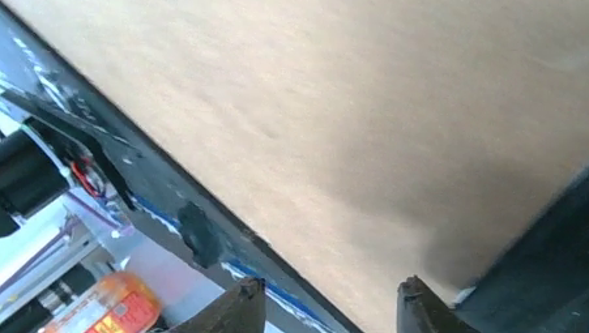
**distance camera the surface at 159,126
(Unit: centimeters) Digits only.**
24.4

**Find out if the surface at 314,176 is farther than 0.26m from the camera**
no

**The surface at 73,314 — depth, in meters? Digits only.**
0.775

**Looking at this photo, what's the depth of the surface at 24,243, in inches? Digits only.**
32.2

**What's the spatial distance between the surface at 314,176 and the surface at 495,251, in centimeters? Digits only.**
6.1

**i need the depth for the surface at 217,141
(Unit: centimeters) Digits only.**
20.7

